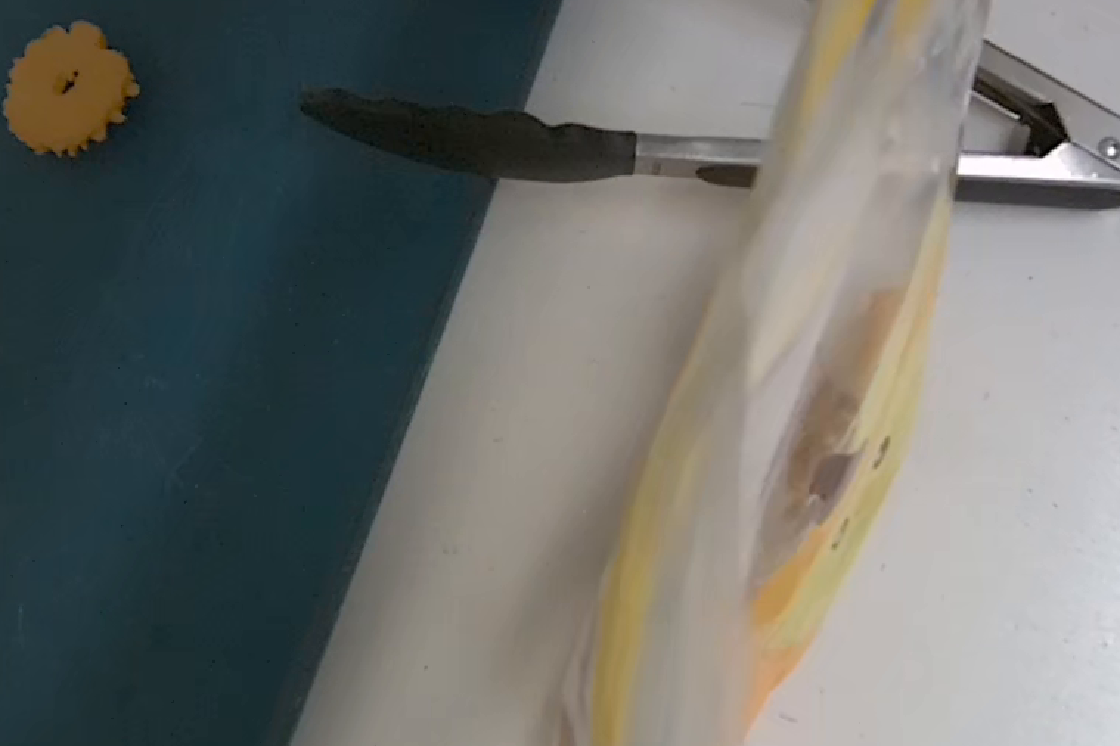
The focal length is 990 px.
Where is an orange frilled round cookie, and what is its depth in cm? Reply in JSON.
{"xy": [74, 84], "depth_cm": 31.0}
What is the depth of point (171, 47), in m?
0.317
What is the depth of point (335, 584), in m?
0.273
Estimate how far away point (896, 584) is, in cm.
26.4
